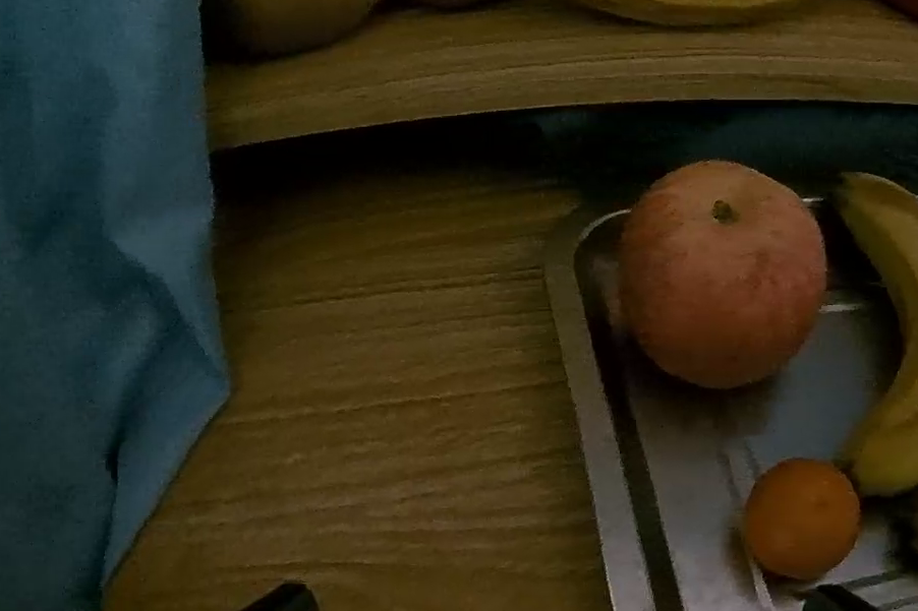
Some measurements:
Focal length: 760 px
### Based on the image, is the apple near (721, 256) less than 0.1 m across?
yep

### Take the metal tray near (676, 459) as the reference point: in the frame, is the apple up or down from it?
up

